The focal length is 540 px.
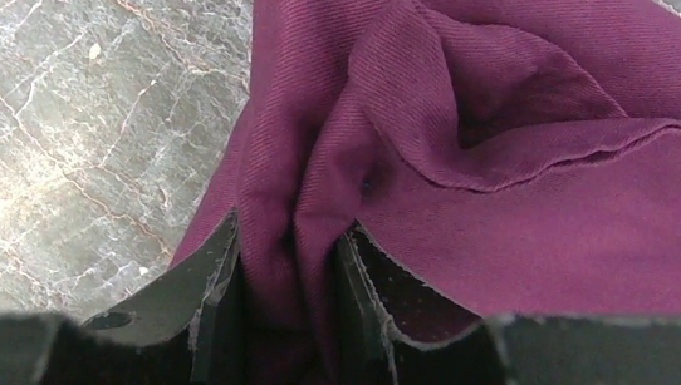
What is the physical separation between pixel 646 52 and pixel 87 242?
0.603 feet

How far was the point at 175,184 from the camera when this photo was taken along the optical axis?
0.614ft

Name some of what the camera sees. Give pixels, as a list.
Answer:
- cloth [471,104]

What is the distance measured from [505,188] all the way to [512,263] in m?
0.029

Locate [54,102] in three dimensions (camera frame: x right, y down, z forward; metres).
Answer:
(-0.092, -0.029, 0.166)

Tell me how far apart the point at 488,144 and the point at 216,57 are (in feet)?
0.297

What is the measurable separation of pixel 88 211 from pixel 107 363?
155 millimetres

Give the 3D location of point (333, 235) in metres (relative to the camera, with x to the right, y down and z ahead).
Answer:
(-0.002, 0.009, 0.119)

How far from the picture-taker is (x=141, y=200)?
18.6 centimetres

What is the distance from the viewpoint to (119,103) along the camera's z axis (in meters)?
0.172

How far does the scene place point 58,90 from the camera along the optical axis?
0.165 metres

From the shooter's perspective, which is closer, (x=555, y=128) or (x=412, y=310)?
(x=412, y=310)

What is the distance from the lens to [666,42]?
15.2 centimetres

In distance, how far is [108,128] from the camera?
0.174 meters

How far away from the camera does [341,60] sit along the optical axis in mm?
120

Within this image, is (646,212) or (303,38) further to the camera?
(646,212)

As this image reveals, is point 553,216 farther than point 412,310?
Yes

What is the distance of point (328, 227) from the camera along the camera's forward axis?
11.8 centimetres
